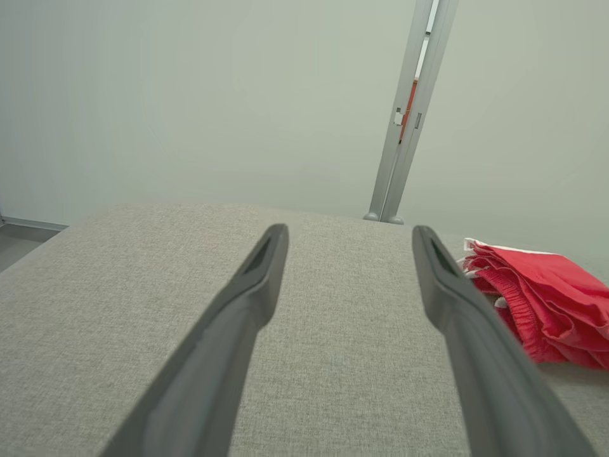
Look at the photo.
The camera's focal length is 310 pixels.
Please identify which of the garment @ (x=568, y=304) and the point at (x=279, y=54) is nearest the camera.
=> The garment @ (x=568, y=304).
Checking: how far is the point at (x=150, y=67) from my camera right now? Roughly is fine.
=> 27 inches.
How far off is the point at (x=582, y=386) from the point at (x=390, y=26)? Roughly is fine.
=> 26 inches.
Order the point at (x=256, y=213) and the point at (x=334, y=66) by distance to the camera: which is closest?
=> The point at (x=256, y=213).
